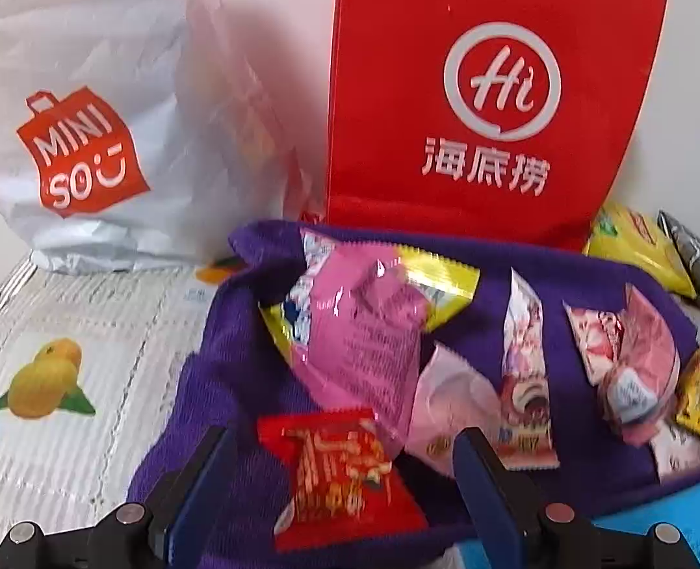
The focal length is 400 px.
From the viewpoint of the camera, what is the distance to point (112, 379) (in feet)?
0.652

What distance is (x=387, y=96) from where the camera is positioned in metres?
0.241

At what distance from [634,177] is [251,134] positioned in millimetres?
423

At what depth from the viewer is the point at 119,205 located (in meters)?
0.232

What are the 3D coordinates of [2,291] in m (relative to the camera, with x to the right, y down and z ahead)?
(-0.299, -0.005, 0.249)

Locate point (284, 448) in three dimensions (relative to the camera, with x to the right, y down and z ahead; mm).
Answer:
(-27, 67, 155)

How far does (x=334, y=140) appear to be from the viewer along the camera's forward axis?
0.262m

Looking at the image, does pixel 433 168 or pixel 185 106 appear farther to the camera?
pixel 433 168

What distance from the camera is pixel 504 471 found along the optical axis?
0.271 ft

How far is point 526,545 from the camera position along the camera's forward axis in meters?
0.060

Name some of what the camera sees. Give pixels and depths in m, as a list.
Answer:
- red packet [339,478]: 0.131 m
- white plastic bag [79,75]: 0.164 m
- purple cloth [235,374]: 0.166 m
- large pink bag [359,348]: 0.178 m

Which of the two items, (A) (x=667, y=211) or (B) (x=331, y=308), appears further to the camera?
(A) (x=667, y=211)

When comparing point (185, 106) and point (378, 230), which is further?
point (378, 230)

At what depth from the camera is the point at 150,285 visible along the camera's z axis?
0.869 feet

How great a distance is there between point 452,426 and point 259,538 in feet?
0.313

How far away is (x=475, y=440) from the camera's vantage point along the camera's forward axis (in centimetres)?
9.6

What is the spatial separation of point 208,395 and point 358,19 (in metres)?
0.225

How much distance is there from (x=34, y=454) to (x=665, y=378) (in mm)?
346
